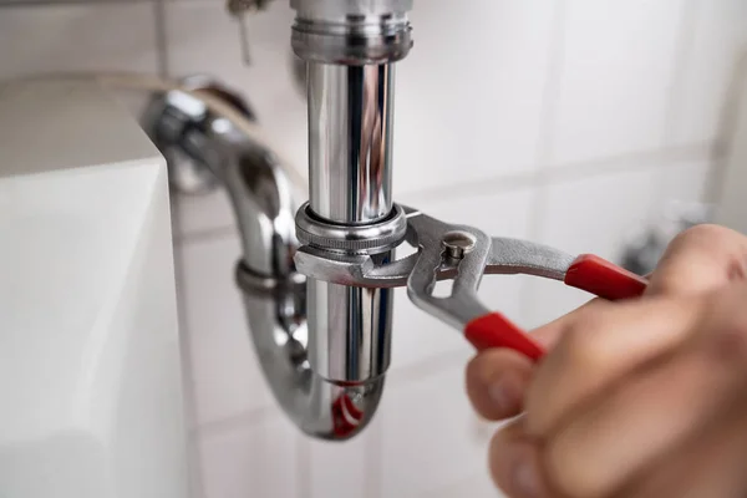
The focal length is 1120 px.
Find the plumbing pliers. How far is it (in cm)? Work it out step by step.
Location: (467, 277)
Endpoints: (295, 262), (644, 289)
Size in pixels = √((644 - 295)² + (289 - 262)²) = 350 px
Real size ≈ 13.1 cm
Distance from the camera = focal length · real size / size in pixels = 1120 · 13.1 / 350 = 41.9 cm
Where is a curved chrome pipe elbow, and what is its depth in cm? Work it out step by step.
Location: (268, 268)
Endpoints: (183, 93), (352, 435)
Size in pixels = √((352 - 183)² + (435 - 93)²) = 381 px
Real size ≈ 18.3 cm
Distance from the camera = focal length · real size / size in pixels = 1120 · 18.3 / 381 = 53.8 cm
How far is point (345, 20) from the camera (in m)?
0.402
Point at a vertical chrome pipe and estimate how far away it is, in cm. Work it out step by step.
Location: (350, 202)
Endpoints: (350, 67), (350, 381)
Size in pixels = 381 - 67 = 314 px
Real size ≈ 11.9 cm
Distance from the camera = focal length · real size / size in pixels = 1120 · 11.9 / 314 = 42.4 cm
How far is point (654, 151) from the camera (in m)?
0.795
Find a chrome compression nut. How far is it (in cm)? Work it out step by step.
Location: (351, 233)
Endpoints: (296, 232), (405, 233)
Size in pixels = √((405 - 296)² + (233 - 232)²) = 109 px
Real size ≈ 4.1 cm
Distance from the camera = focal length · real size / size in pixels = 1120 · 4.1 / 109 = 42.1 cm
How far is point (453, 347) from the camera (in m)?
0.759
